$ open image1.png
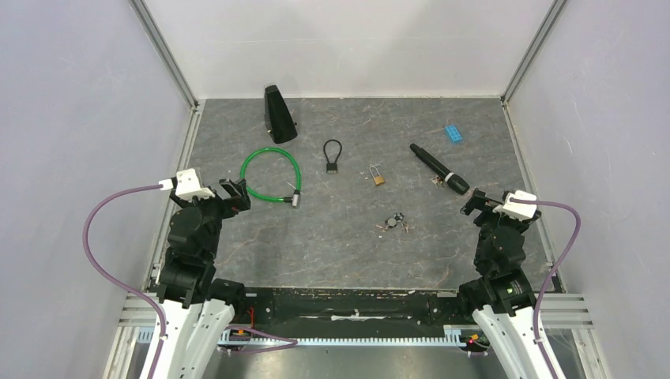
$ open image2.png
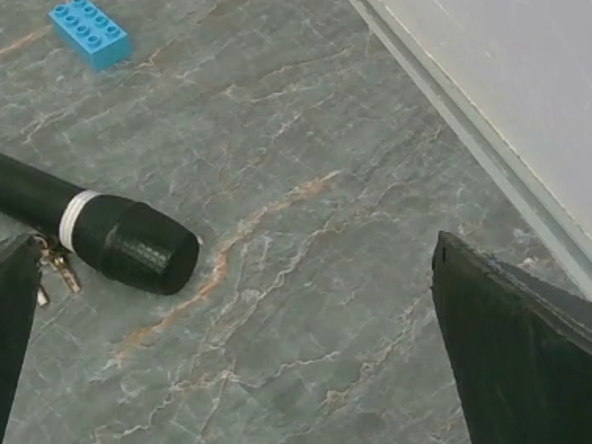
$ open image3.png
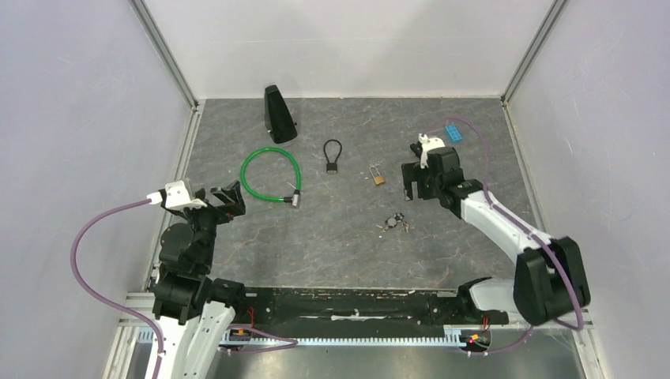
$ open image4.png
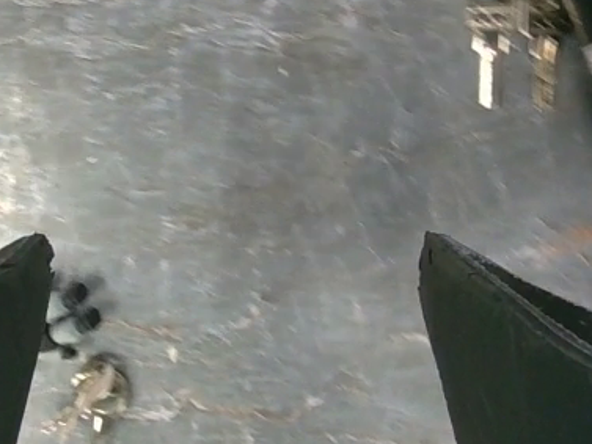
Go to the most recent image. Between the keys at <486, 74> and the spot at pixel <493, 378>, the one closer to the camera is the spot at pixel <493, 378>.
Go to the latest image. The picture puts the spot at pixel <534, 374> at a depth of 9.7 centimeters.
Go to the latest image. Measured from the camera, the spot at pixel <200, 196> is 23.4 centimeters away.
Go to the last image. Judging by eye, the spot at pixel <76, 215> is 23.2 centimeters from the camera.
